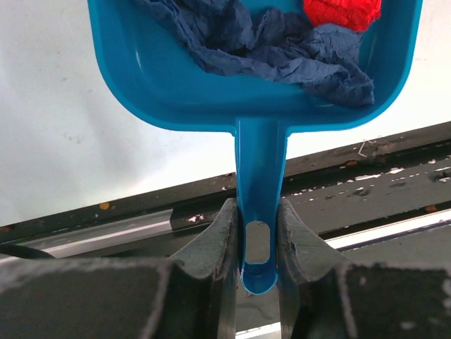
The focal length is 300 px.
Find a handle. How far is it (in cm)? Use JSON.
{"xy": [260, 138], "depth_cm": 11.8}
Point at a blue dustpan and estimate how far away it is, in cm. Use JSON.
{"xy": [179, 98], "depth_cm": 12.5}
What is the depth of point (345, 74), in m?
0.116
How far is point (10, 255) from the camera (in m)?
0.194
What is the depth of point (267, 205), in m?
0.125
